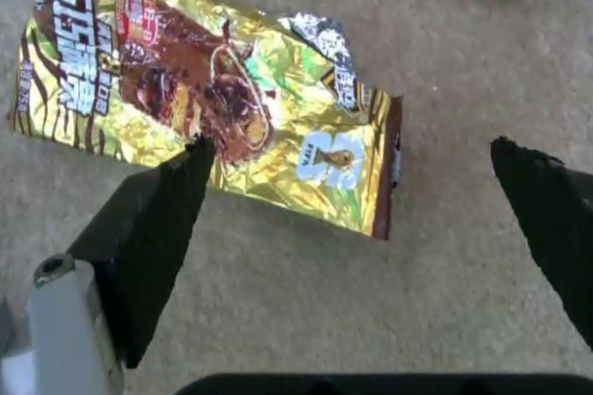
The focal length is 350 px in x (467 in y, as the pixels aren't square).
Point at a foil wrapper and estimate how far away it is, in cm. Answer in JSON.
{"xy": [207, 99], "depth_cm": 16.2}
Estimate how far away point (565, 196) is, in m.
0.09
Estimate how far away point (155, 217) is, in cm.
8.5
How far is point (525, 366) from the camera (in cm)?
15.7
